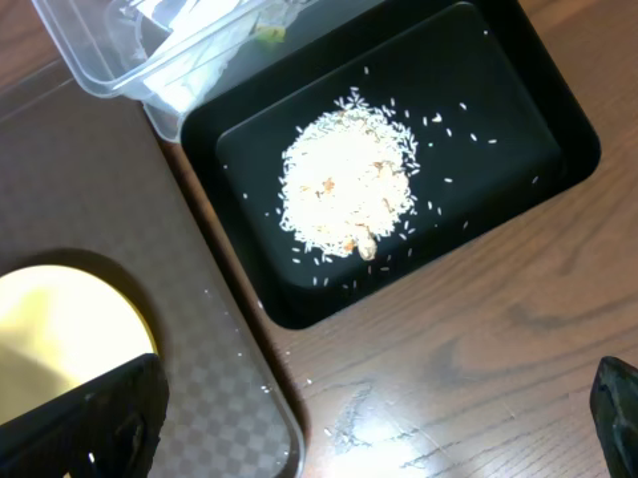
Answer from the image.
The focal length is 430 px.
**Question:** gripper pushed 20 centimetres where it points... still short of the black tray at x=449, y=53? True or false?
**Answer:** True

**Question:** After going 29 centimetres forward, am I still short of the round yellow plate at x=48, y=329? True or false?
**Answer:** False

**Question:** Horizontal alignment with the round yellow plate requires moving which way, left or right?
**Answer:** Left

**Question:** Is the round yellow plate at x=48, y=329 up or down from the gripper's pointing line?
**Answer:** Down

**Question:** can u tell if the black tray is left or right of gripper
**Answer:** Right

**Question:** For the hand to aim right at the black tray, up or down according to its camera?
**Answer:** Up

